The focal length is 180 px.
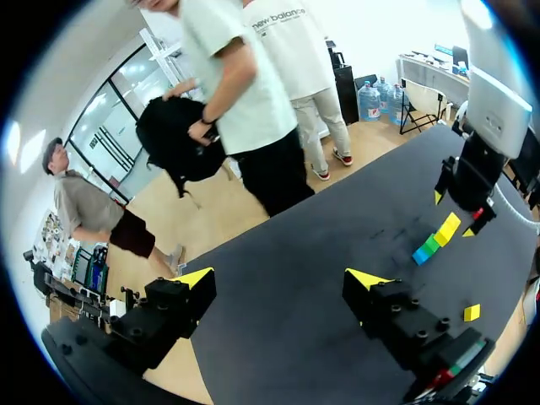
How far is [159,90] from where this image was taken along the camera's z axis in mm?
1808

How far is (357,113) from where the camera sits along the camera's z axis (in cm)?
167.6

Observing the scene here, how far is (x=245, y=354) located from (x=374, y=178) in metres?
0.549

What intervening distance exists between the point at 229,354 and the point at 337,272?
12.54 inches

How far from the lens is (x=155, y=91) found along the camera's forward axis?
1779mm

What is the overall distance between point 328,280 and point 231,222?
4.275 feet

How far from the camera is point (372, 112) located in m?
1.588

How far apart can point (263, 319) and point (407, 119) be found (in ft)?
7.244

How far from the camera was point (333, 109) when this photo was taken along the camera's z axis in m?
1.055

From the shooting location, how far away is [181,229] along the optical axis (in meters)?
1.711

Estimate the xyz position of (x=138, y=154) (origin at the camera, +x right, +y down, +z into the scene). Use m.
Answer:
(-2.505, -0.924, 2.365)

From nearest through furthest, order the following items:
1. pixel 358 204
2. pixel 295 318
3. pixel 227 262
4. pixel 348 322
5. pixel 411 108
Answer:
pixel 348 322, pixel 295 318, pixel 358 204, pixel 227 262, pixel 411 108

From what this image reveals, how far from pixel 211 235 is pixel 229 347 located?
131.2 centimetres

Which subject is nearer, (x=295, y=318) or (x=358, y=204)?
(x=295, y=318)

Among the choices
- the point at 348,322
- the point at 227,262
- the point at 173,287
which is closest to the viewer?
the point at 173,287

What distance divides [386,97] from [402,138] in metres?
0.527

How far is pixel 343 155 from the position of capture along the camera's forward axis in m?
1.388

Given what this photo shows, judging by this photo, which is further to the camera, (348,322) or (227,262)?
(227,262)

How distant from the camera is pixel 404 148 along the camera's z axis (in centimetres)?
45.4

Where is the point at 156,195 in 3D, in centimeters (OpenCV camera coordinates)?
(-195.5, -17.5, 236.9)

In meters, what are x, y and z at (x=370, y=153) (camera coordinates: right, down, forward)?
(0.858, -0.492, 1.435)

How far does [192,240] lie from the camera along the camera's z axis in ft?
5.116

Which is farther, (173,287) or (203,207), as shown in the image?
(203,207)
